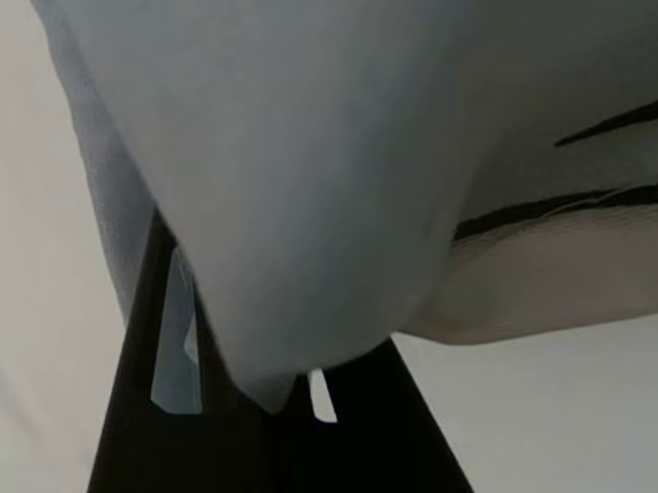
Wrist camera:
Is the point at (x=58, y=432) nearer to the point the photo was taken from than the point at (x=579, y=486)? no
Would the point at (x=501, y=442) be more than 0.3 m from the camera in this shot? no
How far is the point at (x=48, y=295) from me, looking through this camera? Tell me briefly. It's roughly 0.230 m from the lens.
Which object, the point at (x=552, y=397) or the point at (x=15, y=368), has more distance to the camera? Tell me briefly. It would be the point at (x=15, y=368).
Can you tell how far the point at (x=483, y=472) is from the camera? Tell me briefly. I'd say 0.213 m.
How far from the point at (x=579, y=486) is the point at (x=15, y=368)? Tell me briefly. Somewhere around 0.160 m.
